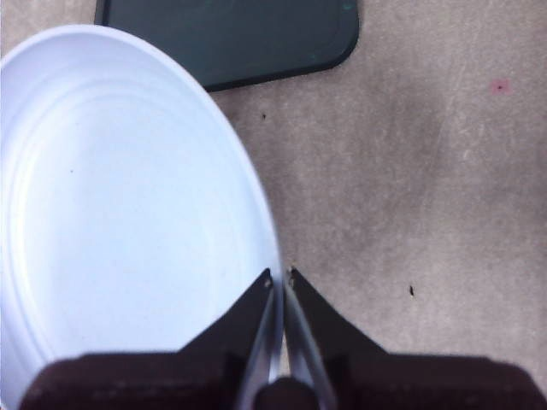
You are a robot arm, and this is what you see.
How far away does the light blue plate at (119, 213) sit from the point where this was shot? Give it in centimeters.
18.8
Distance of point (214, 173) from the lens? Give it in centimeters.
16.0
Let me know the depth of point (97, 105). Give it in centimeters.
17.9
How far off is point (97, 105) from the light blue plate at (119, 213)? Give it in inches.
2.0
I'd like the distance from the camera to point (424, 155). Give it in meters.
0.247
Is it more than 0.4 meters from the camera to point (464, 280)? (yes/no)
No.
